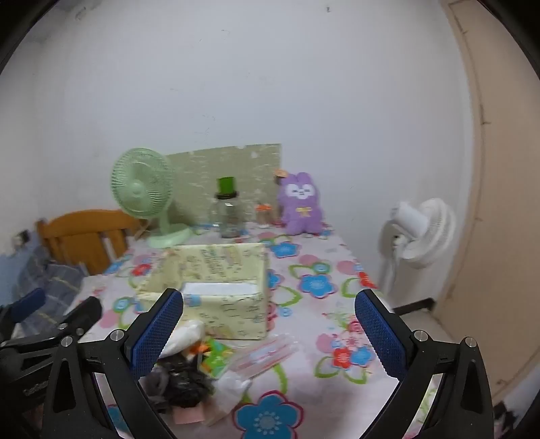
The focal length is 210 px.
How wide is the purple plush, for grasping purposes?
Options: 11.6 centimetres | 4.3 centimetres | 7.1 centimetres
11.6 centimetres

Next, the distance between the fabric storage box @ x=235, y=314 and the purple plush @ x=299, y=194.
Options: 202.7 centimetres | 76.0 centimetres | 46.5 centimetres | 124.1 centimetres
46.5 centimetres

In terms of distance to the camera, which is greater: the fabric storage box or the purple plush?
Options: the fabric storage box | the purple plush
the purple plush

